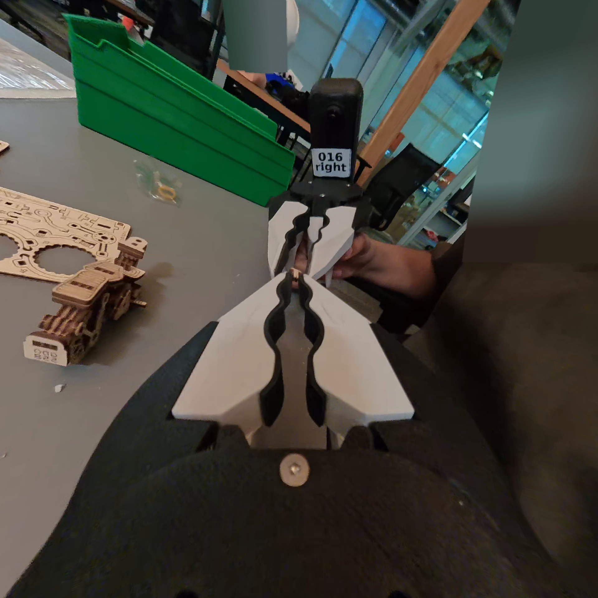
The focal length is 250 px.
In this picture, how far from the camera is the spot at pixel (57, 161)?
Somewhere near 255 mm.
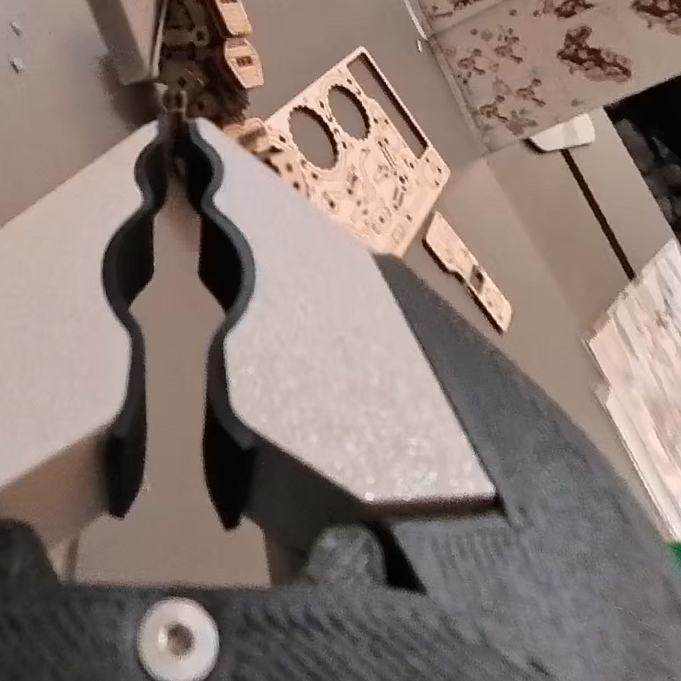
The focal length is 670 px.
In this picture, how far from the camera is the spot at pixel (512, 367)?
Somewhere near 87 mm.
